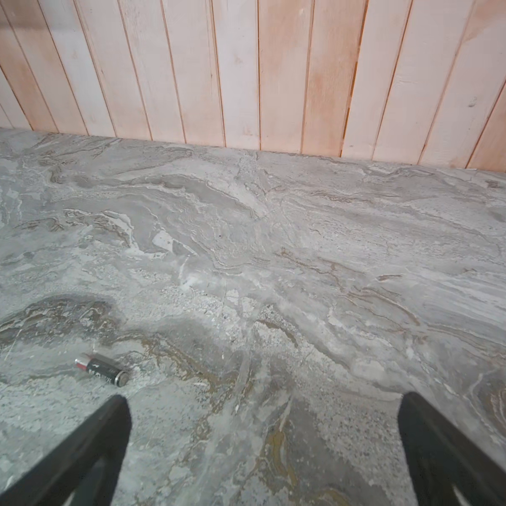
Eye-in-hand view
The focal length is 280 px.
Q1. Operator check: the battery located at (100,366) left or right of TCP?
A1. left

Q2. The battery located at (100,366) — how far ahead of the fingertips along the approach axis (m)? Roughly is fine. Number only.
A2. 0.10

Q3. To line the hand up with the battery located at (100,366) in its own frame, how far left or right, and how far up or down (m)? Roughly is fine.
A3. left: 0.12 / down: 0.09

